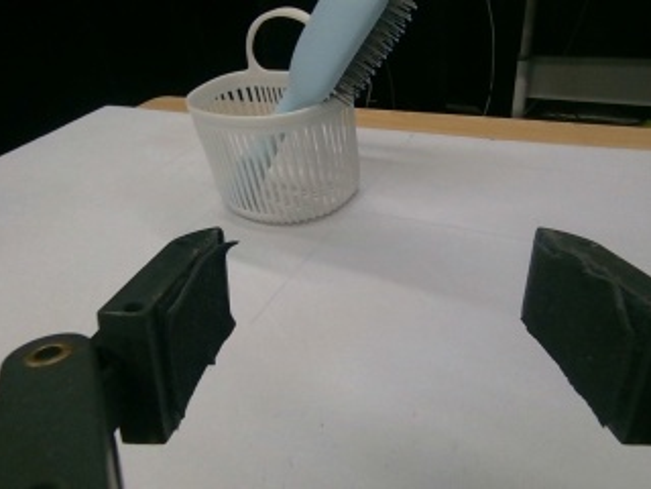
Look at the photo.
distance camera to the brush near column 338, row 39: 26.9 cm
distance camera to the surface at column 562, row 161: 37.0 cm
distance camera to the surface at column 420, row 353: 23.7 cm
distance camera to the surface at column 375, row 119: 54.7 cm
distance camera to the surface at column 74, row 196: 45.9 cm
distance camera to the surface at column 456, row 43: 156.9 cm
